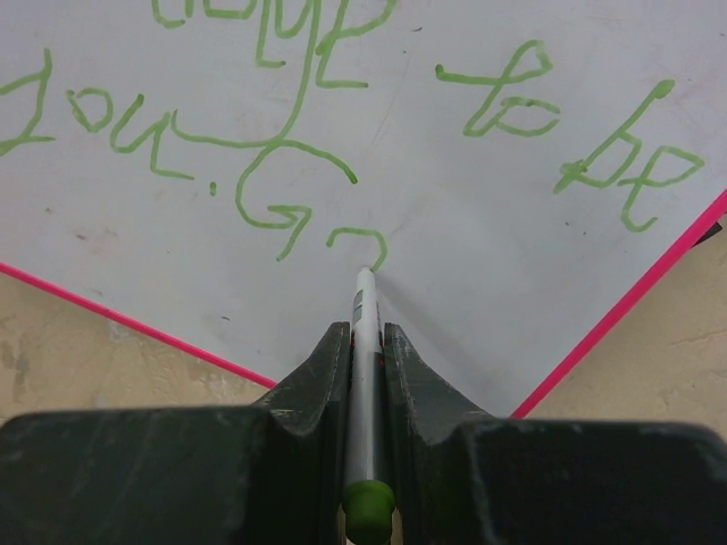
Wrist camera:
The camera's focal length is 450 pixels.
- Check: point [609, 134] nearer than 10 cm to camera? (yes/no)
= No.
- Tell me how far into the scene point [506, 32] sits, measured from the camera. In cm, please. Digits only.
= 15.2
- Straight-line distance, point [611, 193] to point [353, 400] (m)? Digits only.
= 0.137
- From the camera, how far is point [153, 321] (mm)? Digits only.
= 242
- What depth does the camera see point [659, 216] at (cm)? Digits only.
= 17.8
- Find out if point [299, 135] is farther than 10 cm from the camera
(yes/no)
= Yes.
